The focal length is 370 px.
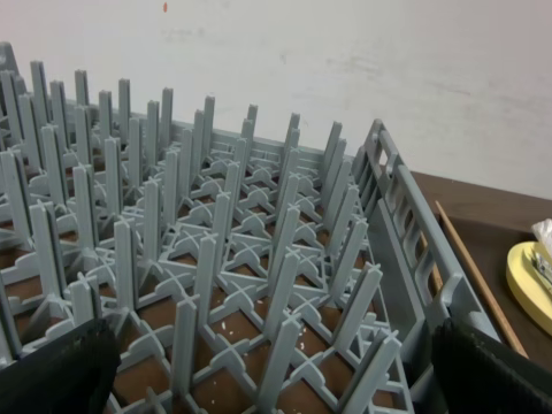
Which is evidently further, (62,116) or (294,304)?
(62,116)

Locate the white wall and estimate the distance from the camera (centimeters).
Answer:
(418, 69), 54.3 centimeters

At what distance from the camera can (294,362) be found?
0.260 meters

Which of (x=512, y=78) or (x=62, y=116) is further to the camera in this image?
(x=512, y=78)

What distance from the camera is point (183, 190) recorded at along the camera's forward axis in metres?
0.393

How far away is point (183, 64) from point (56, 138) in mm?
292

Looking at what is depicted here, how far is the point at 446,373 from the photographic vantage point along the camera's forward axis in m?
0.089

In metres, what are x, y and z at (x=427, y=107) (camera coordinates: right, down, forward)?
(0.230, -0.151, 0.569)

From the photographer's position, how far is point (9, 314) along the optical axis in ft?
0.671

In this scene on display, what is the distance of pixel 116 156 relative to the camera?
32.3 centimetres

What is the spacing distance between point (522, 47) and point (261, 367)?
551 mm

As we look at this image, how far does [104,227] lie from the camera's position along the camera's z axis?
33.3 cm

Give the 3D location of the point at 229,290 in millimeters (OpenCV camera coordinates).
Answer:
(-38, 68, 303)

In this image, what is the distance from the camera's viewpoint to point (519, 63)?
0.530 metres

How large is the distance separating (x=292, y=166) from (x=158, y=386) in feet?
0.935

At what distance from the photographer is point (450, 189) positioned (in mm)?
591

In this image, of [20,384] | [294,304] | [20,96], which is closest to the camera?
[20,384]

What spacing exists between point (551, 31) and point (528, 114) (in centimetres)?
11.4
